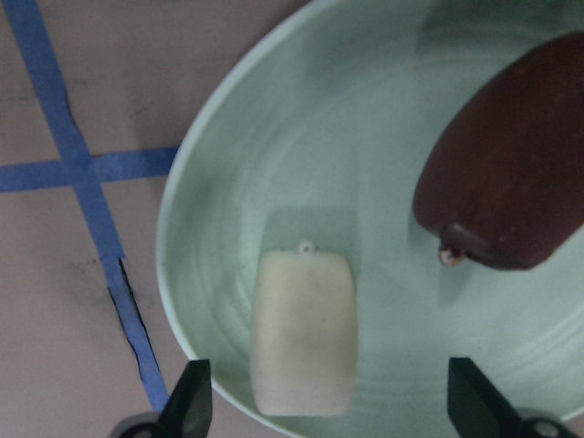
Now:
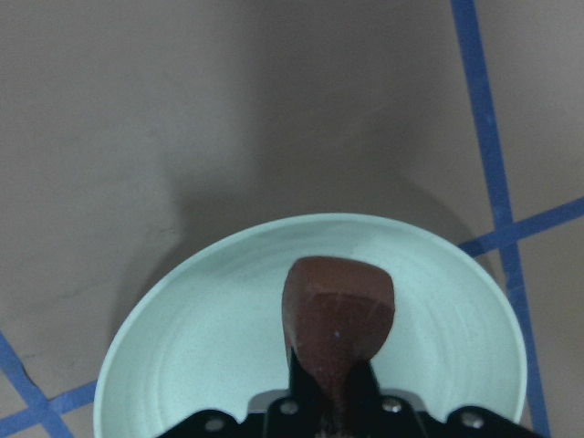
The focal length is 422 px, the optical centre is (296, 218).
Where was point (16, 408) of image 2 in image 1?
[44, 155]
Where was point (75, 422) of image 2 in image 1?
[119, 198]
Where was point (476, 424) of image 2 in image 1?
on the gripper
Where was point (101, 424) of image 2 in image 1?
[173, 199]
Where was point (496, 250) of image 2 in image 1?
out of view
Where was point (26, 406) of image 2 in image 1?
[57, 156]
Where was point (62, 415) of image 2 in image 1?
[104, 183]
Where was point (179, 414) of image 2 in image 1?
[258, 227]
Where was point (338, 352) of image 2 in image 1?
moved
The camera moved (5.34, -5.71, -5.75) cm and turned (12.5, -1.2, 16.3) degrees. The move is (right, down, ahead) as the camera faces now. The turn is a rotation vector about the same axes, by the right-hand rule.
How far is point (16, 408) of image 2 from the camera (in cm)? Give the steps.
Same point in image 1: (44, 155)
Lens distortion: small
Without the rotation = (44, 155) rotated by (-12.5, 1.2, -16.3) degrees = (59, 318)
Shift in y = 318 - 408 = -90 px
Pixels from centre = 318 - 218 = 100 px
Depth = (focal length × move down - pixels from centre × move ahead) / shift = (422 × (-5.71) - 100 × (-5.75)) / (-90) = (-2409.62 - (-575)) / (-90) = -1834.62 / (-90) = 20.4 cm
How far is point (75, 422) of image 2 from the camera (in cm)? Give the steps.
Same point in image 1: (119, 198)
Lens distortion: small
Without the rotation = (119, 198) rotated by (-12.5, 1.2, -16.3) degrees = (139, 340)
Shift in y = 340 - 422 = -82 px
Pixels from centre = 340 - 218 = 122 px
Depth = (focal length × move down - pixels from centre × move ahead) / shift = (422 × (-5.71) - 122 × (-5.75)) / (-82) = (-2409.62 - (-701.5)) / (-82) = -1708.12 / (-82) = 20.8 cm
